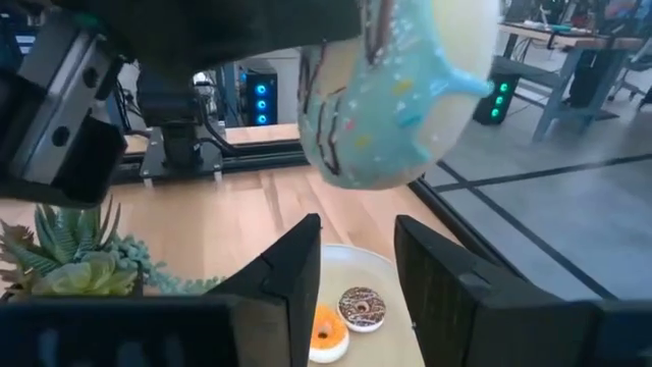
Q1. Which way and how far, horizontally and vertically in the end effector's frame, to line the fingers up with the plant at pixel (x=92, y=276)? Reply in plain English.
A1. Go 19.9 centimetres left and 10.9 centimetres down.

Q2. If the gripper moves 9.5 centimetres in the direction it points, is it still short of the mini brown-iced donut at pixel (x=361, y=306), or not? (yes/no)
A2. yes

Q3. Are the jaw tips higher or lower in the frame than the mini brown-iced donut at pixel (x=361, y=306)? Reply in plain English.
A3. The jaw tips are higher in the frame.

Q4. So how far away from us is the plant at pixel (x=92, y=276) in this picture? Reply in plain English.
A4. Its depth is about 26.6 centimetres.

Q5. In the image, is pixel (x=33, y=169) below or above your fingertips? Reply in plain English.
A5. Pixel (x=33, y=169) appears above the fingertips in the image.

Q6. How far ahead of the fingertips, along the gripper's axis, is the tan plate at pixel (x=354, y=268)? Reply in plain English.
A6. I'd say 22.9 centimetres.

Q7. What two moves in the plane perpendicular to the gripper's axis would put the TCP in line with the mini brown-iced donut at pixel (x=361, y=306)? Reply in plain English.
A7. It's 2.6 centimetres right and 17.9 centimetres down.

